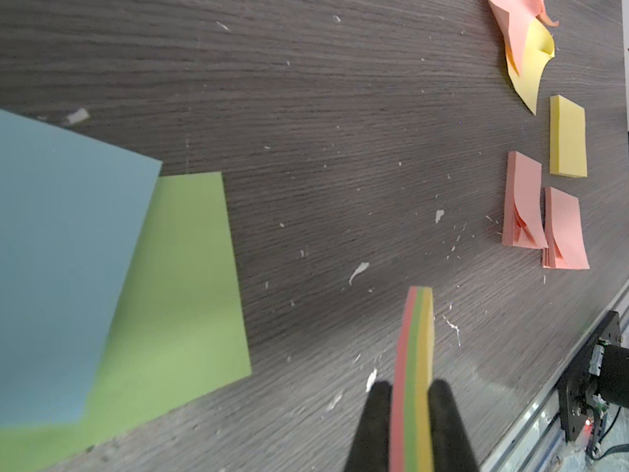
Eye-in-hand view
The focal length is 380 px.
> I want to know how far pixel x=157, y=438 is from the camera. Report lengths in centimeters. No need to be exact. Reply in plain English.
The estimated depth of pixel x=157, y=438 from the camera is 16 cm.
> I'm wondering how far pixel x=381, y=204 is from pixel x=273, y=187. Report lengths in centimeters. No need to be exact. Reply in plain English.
The vector from pixel x=273, y=187 to pixel x=381, y=204 has a length of 7 cm.
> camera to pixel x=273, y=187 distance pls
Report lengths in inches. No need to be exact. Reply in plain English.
Pixel x=273, y=187 sits 7 in from the camera.
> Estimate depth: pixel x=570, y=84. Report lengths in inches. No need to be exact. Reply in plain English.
Along the camera's viewing axis, pixel x=570, y=84 is 15 in out.
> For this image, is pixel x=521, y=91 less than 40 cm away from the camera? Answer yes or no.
Yes.
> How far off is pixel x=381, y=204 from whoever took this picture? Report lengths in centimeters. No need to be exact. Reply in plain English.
The camera is separated from pixel x=381, y=204 by 21 cm.
